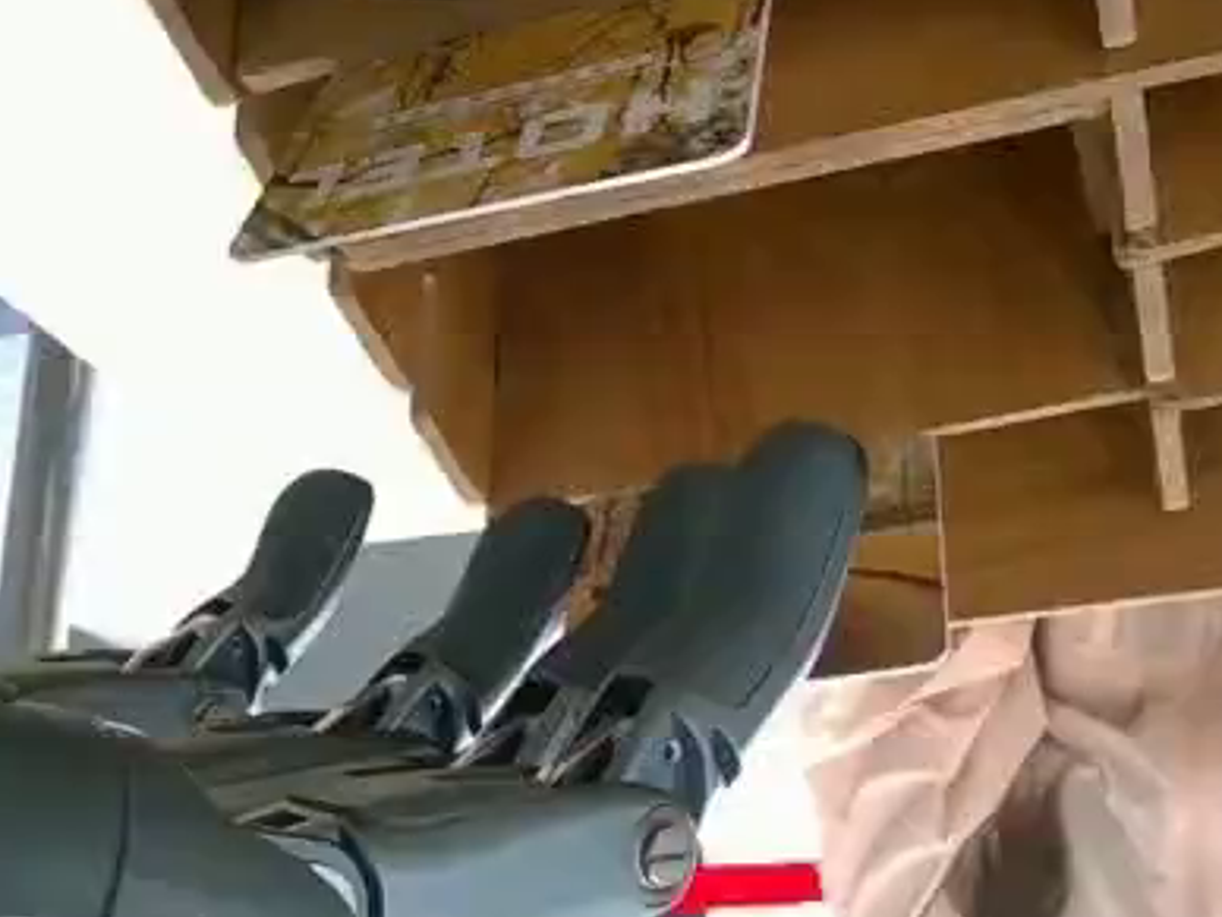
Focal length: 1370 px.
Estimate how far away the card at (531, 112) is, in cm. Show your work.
Actual size: about 5.6 cm
Edge pixels: (262, 192), (766, 44)
Size in the image = sqrt((766 - 262)^2 + (192 - 44)^2) = 525 px
Distance from the camera = focal length * actual size / size in the image = 1370 * 5.6 / 525 = 14.6 cm
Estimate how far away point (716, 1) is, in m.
0.146
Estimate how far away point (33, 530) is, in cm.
140.2
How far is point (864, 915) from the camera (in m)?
0.801
